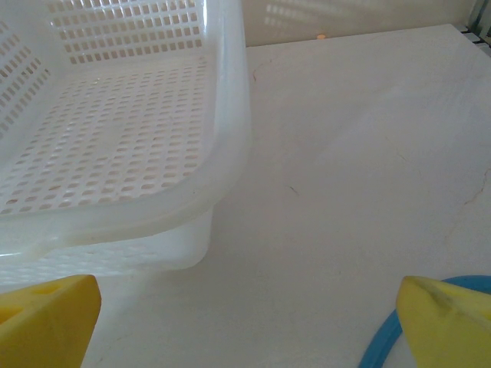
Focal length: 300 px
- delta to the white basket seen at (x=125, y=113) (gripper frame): 0.12 m to the left, 0.00 m up and 0.23 m forward.
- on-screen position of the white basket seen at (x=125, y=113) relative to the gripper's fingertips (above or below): Above.
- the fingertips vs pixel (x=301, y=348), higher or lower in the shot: Higher.
